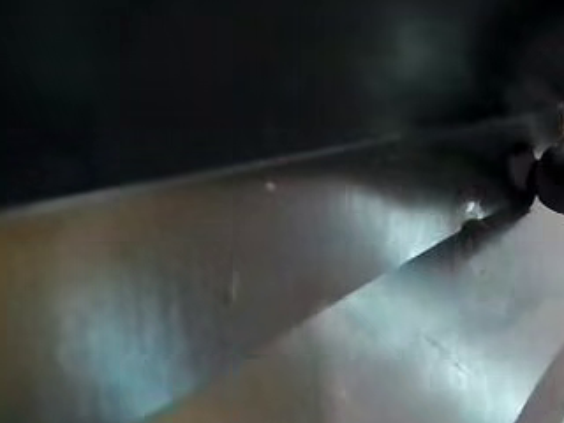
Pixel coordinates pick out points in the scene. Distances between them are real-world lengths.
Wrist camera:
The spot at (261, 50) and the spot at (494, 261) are 0.068 m apart.
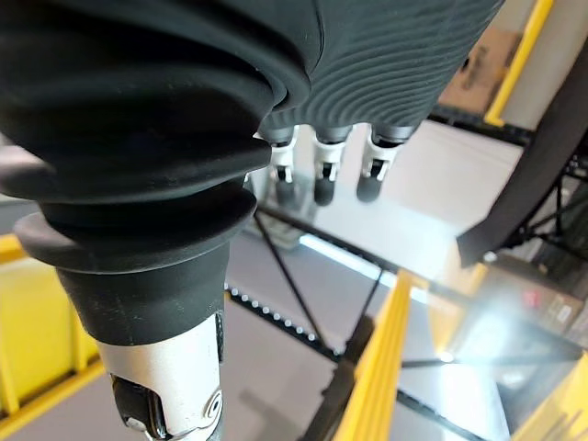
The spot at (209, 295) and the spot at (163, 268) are 0.020 m apart.
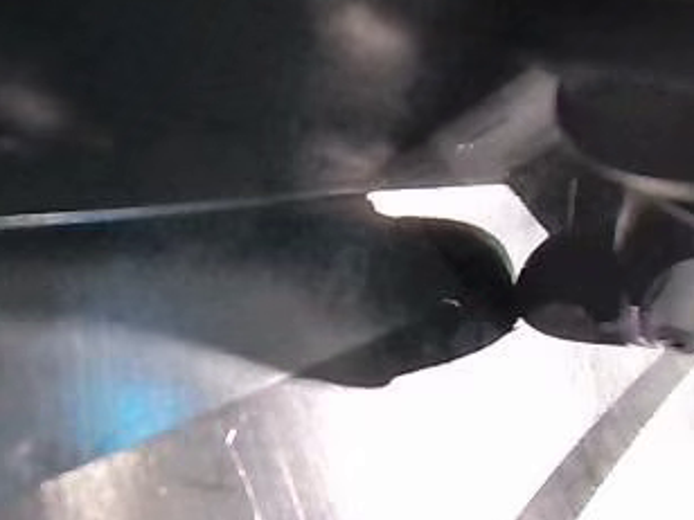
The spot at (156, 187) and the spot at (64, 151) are 0.013 m apart.
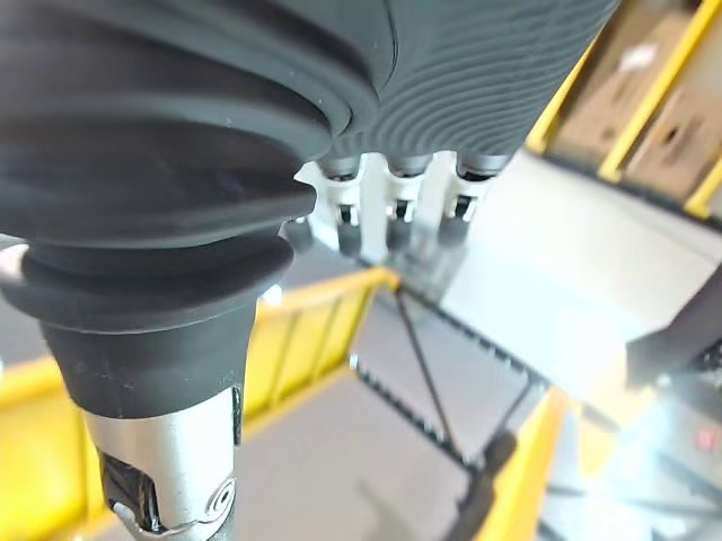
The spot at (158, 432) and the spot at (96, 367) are 0.021 m apart.
